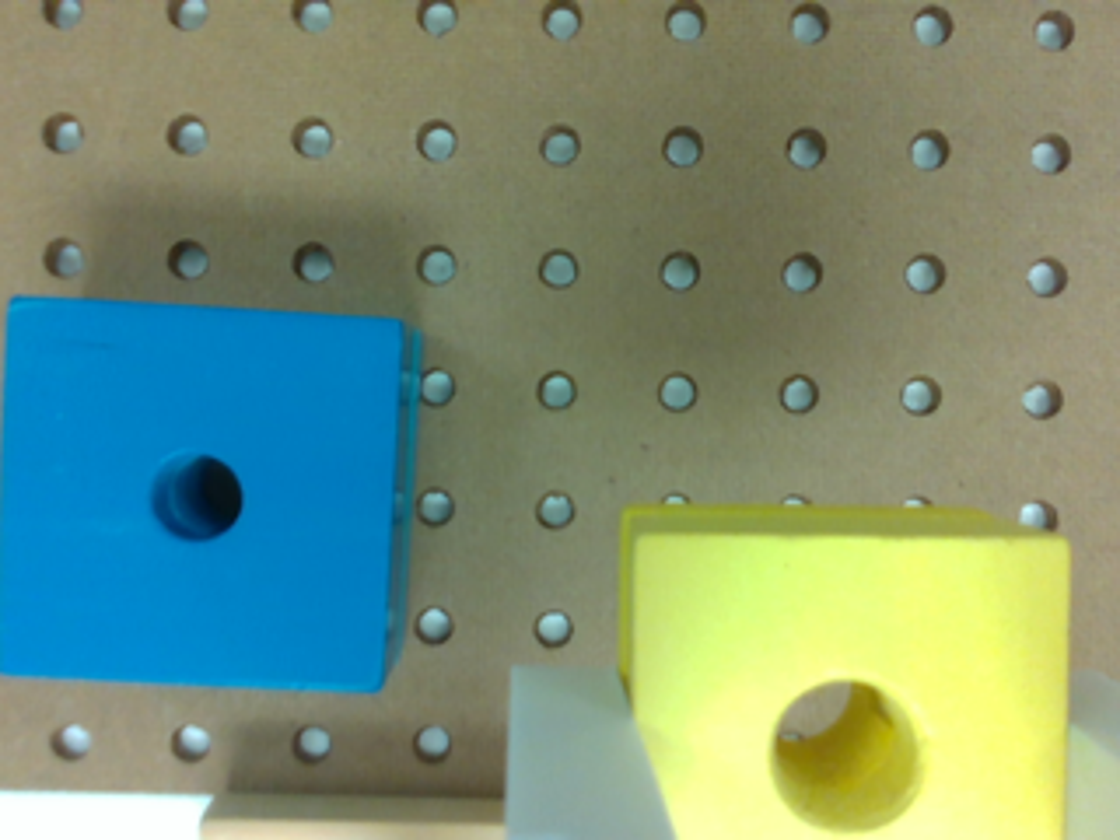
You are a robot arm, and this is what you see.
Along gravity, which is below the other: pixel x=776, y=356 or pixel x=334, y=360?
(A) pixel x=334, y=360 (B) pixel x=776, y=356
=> B
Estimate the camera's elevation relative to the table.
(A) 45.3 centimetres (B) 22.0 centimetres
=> B
